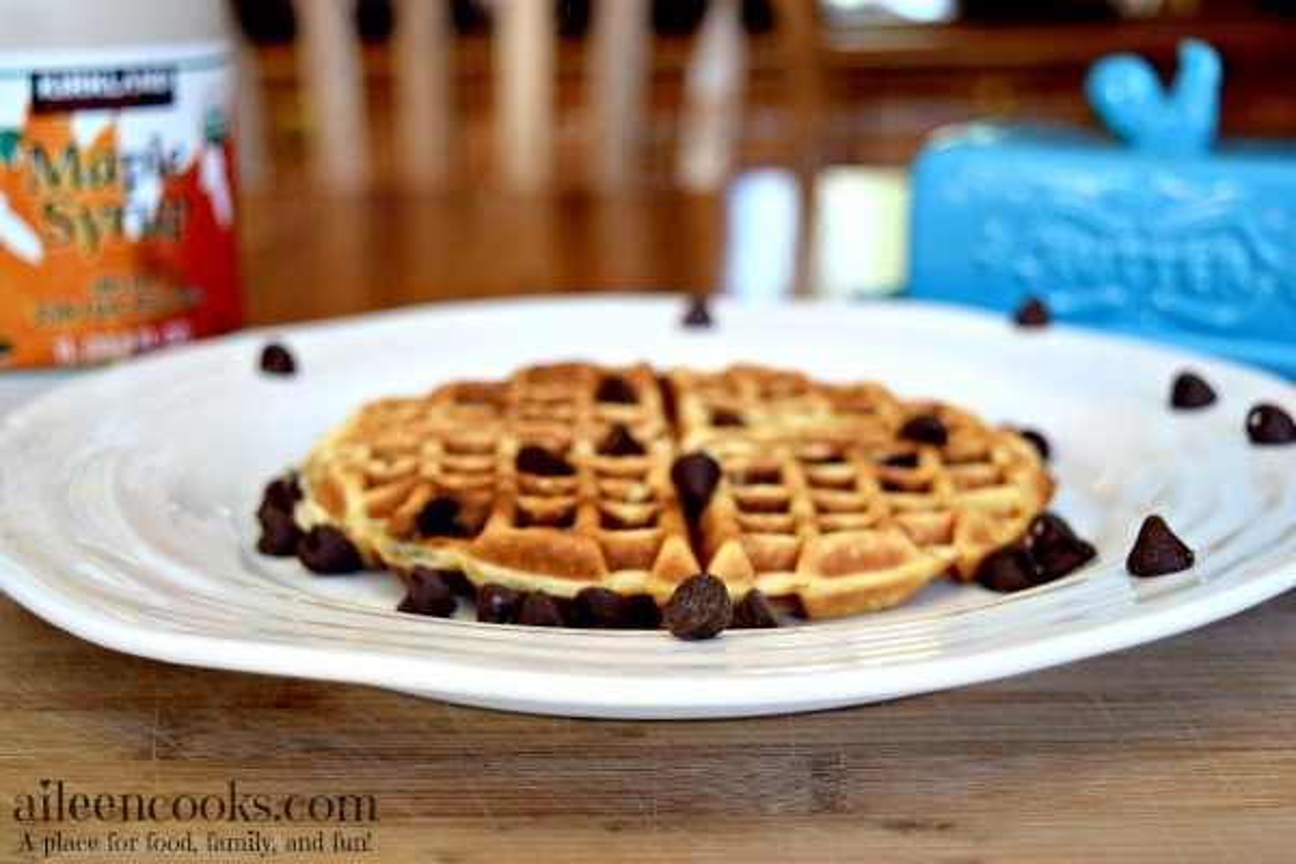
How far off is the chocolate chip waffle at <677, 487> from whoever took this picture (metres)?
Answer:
roughly 0.530 m
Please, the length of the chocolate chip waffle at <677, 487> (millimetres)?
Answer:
roughly 165 mm
